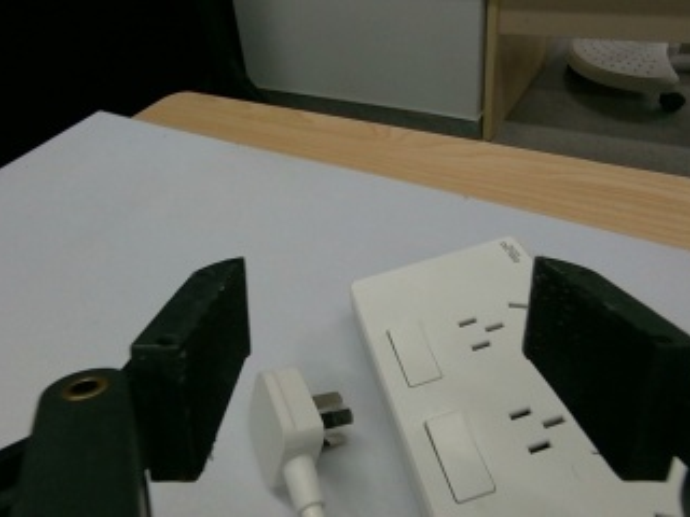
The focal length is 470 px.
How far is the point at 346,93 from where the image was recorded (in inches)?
64.67

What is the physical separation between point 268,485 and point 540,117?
162.2 cm

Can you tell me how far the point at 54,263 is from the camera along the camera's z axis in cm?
31.3

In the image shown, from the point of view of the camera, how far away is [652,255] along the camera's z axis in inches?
9.44

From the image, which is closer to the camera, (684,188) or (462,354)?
(462,354)

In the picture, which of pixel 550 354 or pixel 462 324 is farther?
pixel 462 324

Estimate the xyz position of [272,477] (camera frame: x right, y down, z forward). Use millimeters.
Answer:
(-26, 80, 171)

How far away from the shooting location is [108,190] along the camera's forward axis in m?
0.373

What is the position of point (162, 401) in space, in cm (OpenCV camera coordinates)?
(-2.7, 2.1, 7.0)

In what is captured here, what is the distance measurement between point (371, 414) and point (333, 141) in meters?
0.276

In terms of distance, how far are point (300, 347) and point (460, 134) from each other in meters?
1.417

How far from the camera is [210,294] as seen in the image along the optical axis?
85 mm

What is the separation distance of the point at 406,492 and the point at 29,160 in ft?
1.471

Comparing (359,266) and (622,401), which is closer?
(622,401)

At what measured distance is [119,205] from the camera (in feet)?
1.162

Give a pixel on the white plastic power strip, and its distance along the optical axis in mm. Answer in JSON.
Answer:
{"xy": [462, 367], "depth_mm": 182}

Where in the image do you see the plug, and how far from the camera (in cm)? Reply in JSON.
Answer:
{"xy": [287, 416], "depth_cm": 16.5}

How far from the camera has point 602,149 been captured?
136.5 centimetres

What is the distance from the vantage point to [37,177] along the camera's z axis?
16.08 inches
